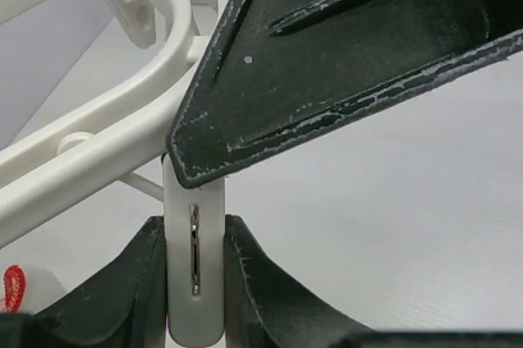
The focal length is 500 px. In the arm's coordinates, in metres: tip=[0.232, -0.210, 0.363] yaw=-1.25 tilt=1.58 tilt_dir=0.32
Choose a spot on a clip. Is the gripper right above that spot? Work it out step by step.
Clip: at (195, 287)
Where the gripper would land: (195, 230)
Error right in the image ~ 0.005 m
Error up in the image ~ -0.027 m
Image right, in the arm's axes = (cos(yaw), sin(yaw)) = (cos(-1.25), sin(-1.25)) = (0.315, -0.949)
Image up, in the arm's axes = (-sin(yaw), cos(yaw)) = (0.949, 0.315)
Move = error right * image right + error up * image up = 0.005 * (0.315, -0.949) + (-0.027) * (0.949, 0.315) = (-0.024, -0.013) m
Goal = tip + move = (0.232, -0.210) + (-0.024, -0.013) = (0.208, -0.223) m
Distance to move = sqrt((-0.024)**2 + (-0.013)**2) = 0.027 m
Lined up (within 0.02 m)? 0.027 >= 0.02, so no
